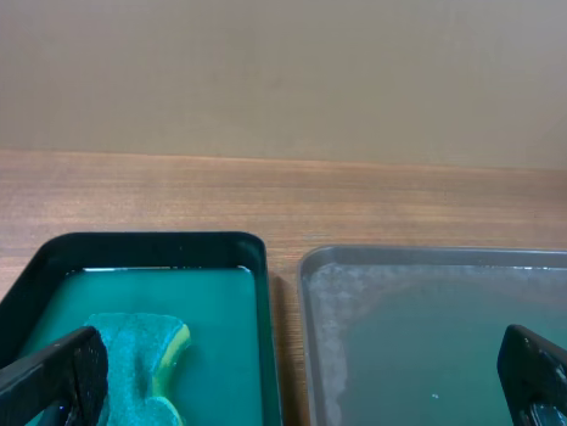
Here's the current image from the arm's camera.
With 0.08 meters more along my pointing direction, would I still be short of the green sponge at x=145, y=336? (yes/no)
yes
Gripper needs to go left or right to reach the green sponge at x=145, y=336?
The green sponge at x=145, y=336? left.
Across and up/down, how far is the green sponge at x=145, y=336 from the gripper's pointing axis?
It's 0.105 meters left and 0.120 meters down.
